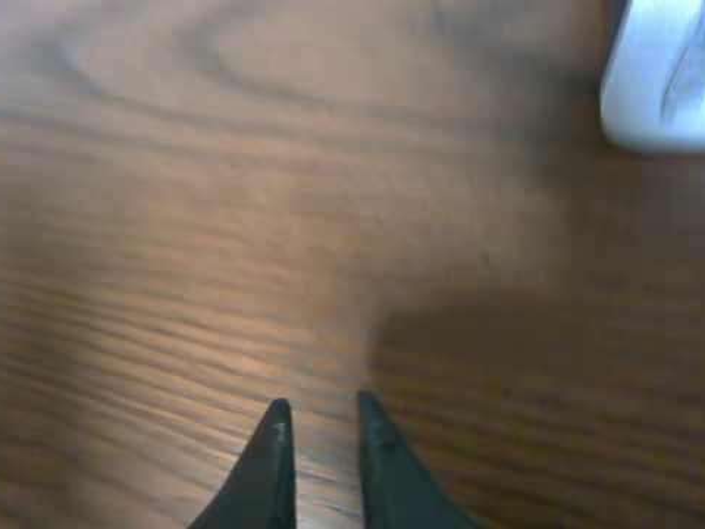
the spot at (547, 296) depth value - 5.3 in
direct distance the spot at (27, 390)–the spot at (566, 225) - 7.2 in
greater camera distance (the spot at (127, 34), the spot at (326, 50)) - The spot at (127, 34)
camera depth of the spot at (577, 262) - 5.4 in
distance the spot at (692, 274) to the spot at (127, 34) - 9.1 in
